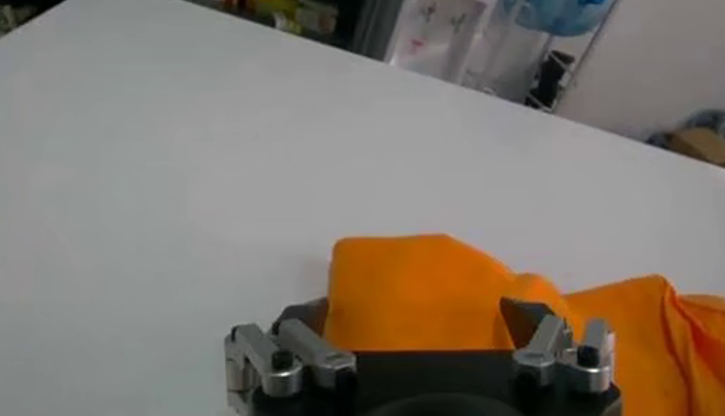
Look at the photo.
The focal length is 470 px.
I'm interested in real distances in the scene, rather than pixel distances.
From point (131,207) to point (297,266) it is 0.097 m.
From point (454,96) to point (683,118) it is 2.202 m.
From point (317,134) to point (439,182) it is 0.111 m.
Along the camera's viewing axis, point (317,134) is 0.395 m out.
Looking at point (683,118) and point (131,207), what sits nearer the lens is point (131,207).
